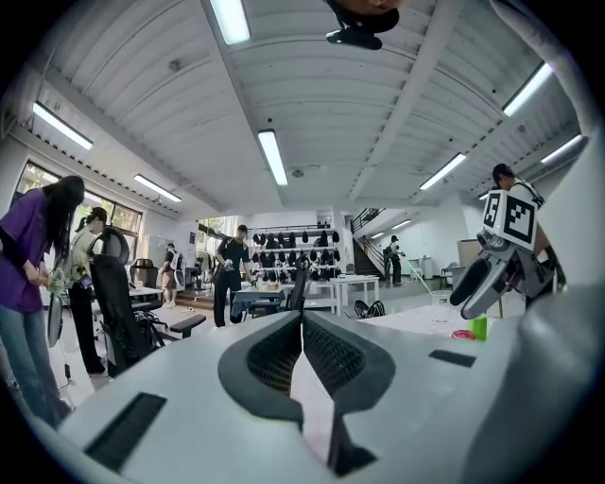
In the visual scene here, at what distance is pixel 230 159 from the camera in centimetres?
216.4

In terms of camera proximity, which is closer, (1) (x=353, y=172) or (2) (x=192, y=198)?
(1) (x=353, y=172)

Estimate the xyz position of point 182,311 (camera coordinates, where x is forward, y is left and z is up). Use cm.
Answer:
(253.4, 269.8, -158.6)

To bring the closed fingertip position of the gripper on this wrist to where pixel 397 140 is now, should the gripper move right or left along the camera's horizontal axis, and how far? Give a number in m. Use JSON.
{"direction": "right", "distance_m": 1.552}

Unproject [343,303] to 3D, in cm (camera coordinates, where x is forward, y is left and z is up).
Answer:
(328.4, -104.8, -151.9)

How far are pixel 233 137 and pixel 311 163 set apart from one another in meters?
1.41

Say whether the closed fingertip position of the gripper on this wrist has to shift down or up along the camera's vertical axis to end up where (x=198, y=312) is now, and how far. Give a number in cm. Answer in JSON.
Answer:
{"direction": "down", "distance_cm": 154.9}

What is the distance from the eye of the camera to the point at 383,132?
1.65 m

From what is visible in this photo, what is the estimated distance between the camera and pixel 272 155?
1790 mm

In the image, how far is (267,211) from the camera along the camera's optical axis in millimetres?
3978

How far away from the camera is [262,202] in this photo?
396.8 cm

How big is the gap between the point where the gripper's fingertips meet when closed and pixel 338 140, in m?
2.50

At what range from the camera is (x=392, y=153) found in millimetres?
2072

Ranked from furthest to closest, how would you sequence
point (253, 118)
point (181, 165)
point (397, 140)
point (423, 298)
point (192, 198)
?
point (192, 198) > point (423, 298) > point (181, 165) > point (397, 140) > point (253, 118)

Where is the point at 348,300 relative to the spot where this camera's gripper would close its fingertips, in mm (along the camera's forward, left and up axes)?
(3491, -1269, -1510)

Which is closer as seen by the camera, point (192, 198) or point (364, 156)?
point (364, 156)

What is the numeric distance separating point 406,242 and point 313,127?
16.154 ft

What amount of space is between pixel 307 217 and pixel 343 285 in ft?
9.56

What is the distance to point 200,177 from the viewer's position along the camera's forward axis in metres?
2.51

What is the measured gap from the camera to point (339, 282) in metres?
2.41

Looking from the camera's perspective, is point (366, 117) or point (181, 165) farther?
point (181, 165)

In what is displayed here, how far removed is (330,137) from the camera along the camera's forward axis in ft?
6.12

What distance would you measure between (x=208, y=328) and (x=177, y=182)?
9.493ft

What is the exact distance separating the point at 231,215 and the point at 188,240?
2.24 meters

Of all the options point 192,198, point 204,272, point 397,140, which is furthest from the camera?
point 204,272

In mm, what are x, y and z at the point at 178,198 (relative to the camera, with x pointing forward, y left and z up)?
(2520, 2713, 982)

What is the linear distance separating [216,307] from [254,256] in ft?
4.46
